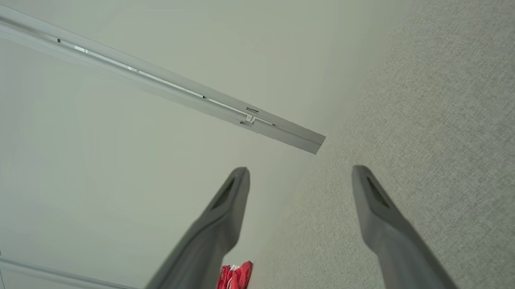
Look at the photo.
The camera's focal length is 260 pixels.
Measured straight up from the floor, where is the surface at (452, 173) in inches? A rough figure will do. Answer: Its height is 0 inches.
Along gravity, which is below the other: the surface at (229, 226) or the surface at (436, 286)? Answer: The surface at (436, 286) is lower.
